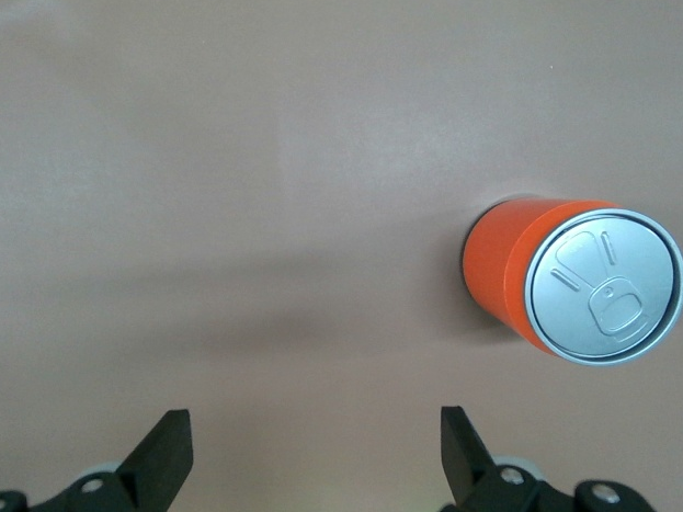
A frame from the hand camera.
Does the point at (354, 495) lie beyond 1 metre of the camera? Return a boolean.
false
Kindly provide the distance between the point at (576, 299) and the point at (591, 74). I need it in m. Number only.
0.357
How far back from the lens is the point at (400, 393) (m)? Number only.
0.663
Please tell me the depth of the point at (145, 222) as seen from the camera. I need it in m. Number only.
0.625
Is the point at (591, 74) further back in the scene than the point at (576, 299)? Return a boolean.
true
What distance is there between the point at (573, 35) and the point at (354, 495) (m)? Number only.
0.769
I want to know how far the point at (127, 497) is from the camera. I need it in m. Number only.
0.100
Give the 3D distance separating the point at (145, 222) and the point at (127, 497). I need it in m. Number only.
0.587
